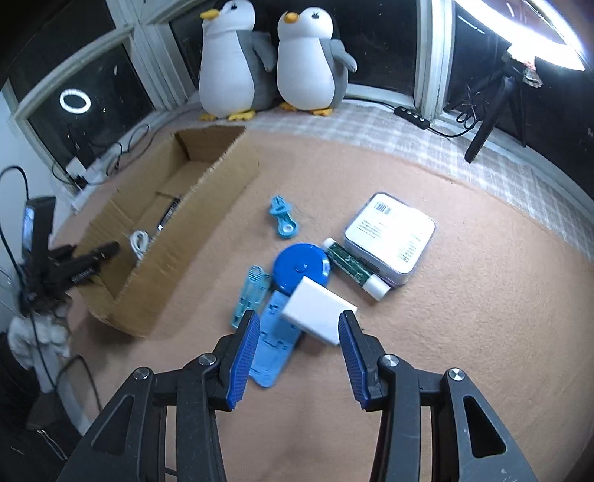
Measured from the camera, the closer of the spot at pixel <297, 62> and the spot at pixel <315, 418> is the spot at pixel <315, 418>.
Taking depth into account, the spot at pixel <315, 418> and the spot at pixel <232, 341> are 11.5 centimeters apart.
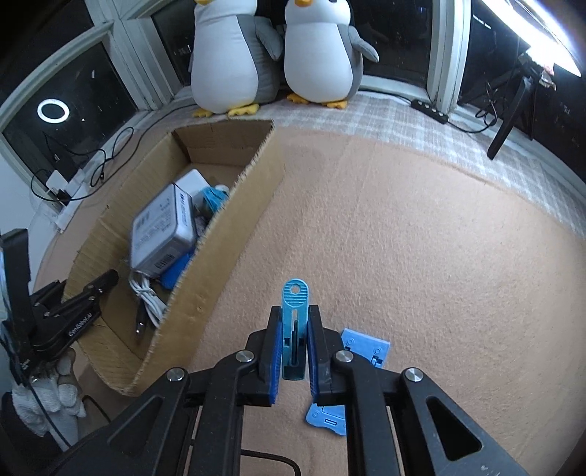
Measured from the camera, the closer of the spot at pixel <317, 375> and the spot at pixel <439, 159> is the spot at pixel <317, 375>.
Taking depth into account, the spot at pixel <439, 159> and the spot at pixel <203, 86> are 39.3 centimeters apart.
